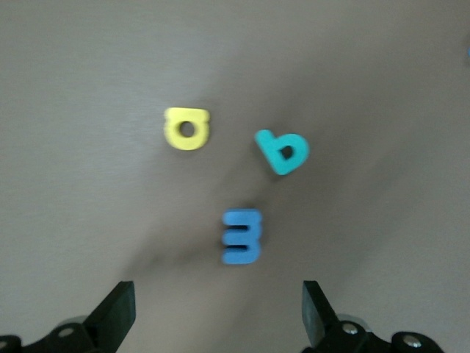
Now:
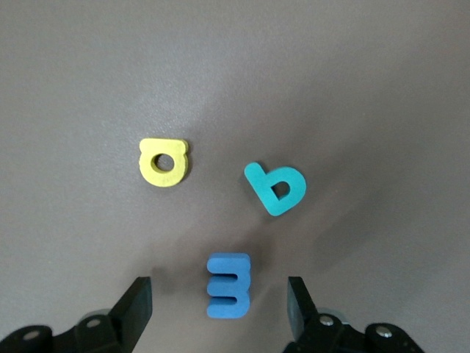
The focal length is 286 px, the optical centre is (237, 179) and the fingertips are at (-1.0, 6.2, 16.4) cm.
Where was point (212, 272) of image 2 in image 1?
[227, 224]
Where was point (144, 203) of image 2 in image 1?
[168, 165]
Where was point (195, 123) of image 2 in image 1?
[214, 95]
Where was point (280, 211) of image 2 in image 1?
[286, 171]
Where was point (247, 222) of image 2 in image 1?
[257, 180]
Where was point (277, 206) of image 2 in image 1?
[284, 166]
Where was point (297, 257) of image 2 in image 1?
[300, 210]
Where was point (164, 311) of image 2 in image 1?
[177, 270]
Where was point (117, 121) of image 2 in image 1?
[144, 92]
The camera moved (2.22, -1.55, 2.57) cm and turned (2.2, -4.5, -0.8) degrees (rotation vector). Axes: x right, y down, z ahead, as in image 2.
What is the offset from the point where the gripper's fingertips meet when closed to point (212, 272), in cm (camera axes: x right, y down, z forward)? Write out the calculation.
Match in image 1: (227, 224)
Lens distortion: small
Without the rotation = (227, 224) rotated by (-2.2, 4.5, 0.8) degrees = (249, 235)
Disparity in x = 249 - 212 = 37 px
Pixels from centre = 249 - 237 = 12 px
Depth = (focal length * move right - pixels from centre * move ahead) / disparity = (286 * 2.22 - 12 * 2.57) / 37 = (634.92 - 30.84) / 37 = 604.08 / 37 = 16.3 cm
Right of the camera = (x - centre x) * depth / focal length = (212 - 237) * 16.3 / 286 = -1.4 cm
Down from the camera = (y - centre y) * depth / focal length = (272 - 179) * 16.3 / 286 = 5.3 cm
From the fingertips = (right, down, depth) - fingertips = (-1.4, 5.3, 16.3) - (-1.0, 6.2, 16.4) = (-0.4, -0.9, -0.1) cm
Between the fingers? yes
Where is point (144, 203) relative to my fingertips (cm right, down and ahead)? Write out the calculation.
Match in image 1: (168, 165)
Lens distortion: small
Without the rotation = (168, 165) rotated by (-2.2, 4.5, 0.8) degrees = (192, 175)
Disparity in x = 192 - 144 = 48 px
Pixels from centre = 192 - 237 = -45 px
Depth = (focal length * move right - pixels from centre * move ahead) / disparity = (286 * 2.22 - (-45) * 2.57) / 48 = (634.92 - (-115.65)) / 48 = 750.57 / 48 = 15.6 cm
Right of the camera = (x - centre x) * depth / focal length = (144 - 237) * 15.6 / 286 = -5.1 cm
Down from the camera = (y - centre y) * depth / focal length = (203 - 179) * 15.6 / 286 = 1.3 cm
From the fingertips = (right, down, depth) - fingertips = (-5.1, 1.3, 15.6) - (-1.0, 6.2, 16.4) = (-4.1, -4.9, -0.8) cm
Between the fingers? no
